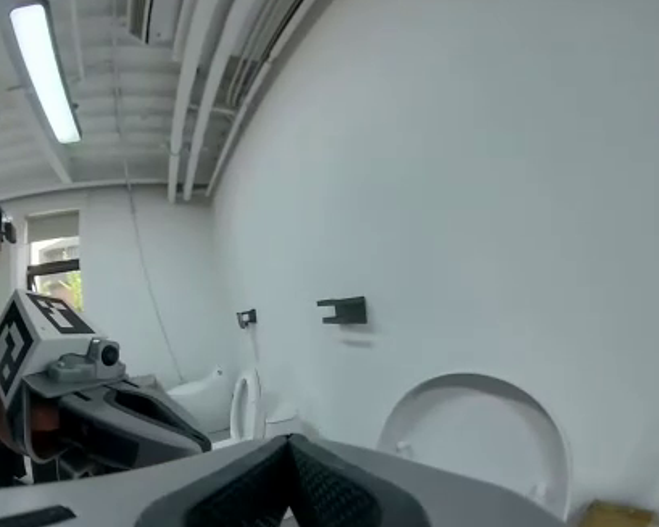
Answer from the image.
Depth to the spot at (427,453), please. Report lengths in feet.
It's 1.2 feet away.
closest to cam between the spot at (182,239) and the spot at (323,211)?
The nearer one is the spot at (323,211).
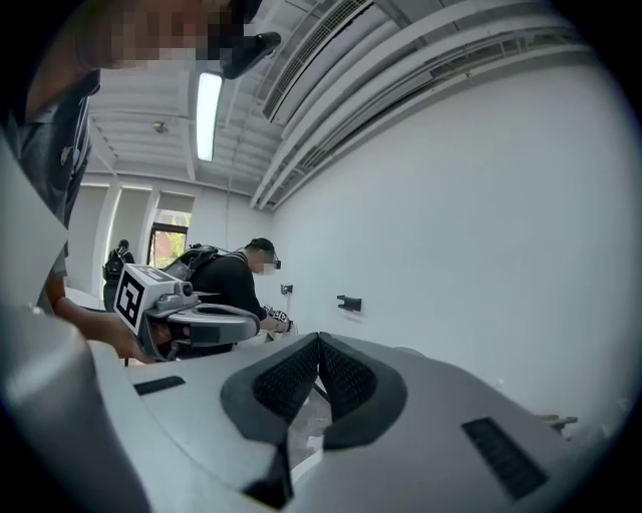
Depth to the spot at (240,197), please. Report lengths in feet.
It's 8.7 feet away.
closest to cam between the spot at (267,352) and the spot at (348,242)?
The nearer one is the spot at (267,352).
